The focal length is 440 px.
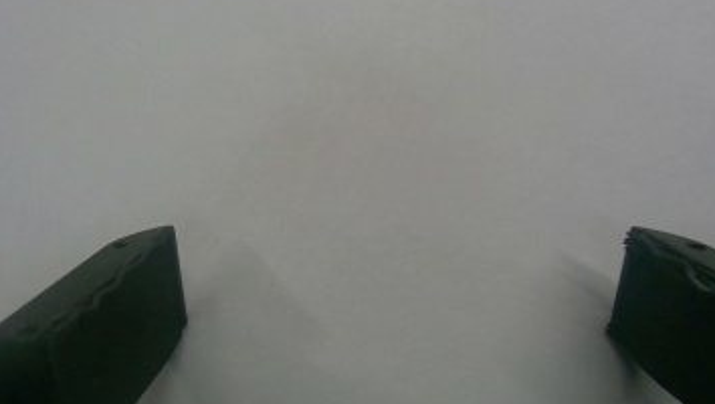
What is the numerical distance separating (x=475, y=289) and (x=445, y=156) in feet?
0.118

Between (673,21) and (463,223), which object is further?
(673,21)

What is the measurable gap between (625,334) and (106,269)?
3.80 inches

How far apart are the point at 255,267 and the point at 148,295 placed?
0.030m

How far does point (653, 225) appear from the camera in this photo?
0.107m

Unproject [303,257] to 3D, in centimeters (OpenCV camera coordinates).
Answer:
(-1.2, 1.3, 10.2)

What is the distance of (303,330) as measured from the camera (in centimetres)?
9.4

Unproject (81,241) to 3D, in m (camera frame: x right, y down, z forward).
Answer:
(-0.065, 0.009, 0.103)

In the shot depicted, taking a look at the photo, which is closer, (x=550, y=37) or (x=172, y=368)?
(x=172, y=368)

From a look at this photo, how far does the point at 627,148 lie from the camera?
11.7 centimetres

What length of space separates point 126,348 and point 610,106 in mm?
131

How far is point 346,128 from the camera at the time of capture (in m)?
0.119

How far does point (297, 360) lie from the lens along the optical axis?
91 mm

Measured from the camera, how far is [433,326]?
0.311 ft

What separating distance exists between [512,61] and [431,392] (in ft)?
0.317

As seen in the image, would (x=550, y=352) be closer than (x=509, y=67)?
Yes

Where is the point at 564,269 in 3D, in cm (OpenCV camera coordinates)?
(4.8, 1.6, 10.1)

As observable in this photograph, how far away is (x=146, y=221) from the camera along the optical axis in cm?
10.6

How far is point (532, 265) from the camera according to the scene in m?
0.102

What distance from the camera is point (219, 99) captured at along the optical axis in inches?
4.86

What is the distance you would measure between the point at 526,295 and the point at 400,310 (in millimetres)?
29
